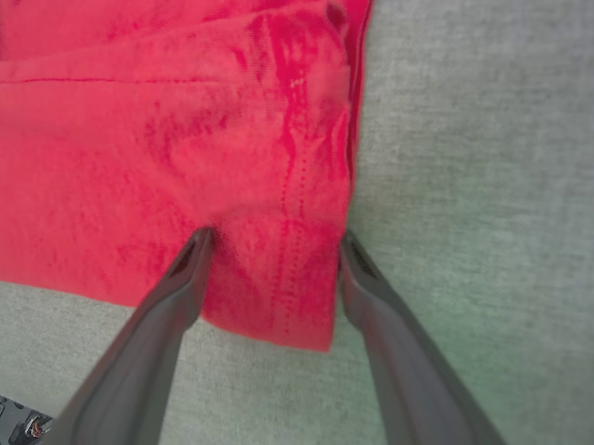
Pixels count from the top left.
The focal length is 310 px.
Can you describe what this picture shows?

Two dark gripper fingers are on either side of the end of a folded bright red piece of cloth with stitched seams, which lies on a grey-green surface.

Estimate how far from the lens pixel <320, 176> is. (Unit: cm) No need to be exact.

9 cm

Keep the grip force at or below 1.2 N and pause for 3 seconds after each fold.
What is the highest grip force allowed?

1.2 N

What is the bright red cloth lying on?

A grey-green surface

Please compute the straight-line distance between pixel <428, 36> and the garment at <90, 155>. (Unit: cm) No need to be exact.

12 cm

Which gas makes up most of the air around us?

Nitrogen

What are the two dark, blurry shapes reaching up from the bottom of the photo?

Gripper fingers

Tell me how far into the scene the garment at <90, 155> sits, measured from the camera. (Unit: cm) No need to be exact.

11 cm

